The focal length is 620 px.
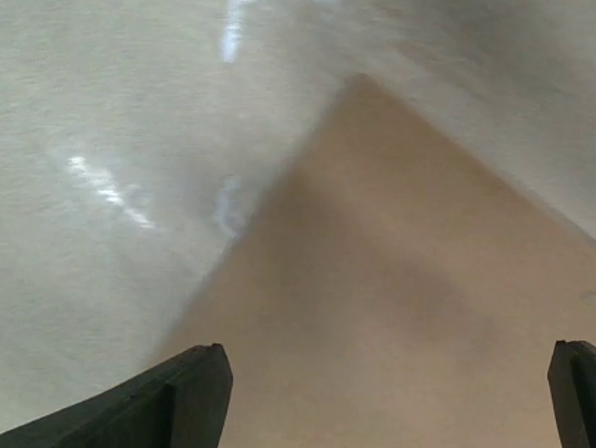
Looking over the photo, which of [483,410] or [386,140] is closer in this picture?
[386,140]

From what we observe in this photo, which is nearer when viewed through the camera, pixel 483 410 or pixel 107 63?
pixel 107 63

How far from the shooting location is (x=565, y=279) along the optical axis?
0.184 m

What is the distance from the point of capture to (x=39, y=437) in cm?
9.5

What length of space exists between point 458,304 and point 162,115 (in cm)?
10.2

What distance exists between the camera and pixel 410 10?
164mm

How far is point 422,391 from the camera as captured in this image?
198mm

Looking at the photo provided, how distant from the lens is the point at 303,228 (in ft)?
0.601

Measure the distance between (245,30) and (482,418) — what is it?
0.469ft

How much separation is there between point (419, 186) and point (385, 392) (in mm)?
70

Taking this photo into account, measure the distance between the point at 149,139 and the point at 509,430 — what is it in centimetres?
14.8

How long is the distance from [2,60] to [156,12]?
1.62 inches

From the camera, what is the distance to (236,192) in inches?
7.15

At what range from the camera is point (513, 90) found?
168 millimetres

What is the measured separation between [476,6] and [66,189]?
4.83 inches

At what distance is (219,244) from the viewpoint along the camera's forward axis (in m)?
0.186

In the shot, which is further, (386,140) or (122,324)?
(122,324)

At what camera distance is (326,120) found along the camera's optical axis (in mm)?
174

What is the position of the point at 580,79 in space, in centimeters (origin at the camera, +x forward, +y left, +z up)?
(16.6, -8.1, 4.2)

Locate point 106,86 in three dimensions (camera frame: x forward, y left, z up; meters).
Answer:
(0.175, 0.048, 0.036)

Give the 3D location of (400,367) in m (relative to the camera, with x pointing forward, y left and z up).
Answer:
(0.196, -0.034, -0.046)
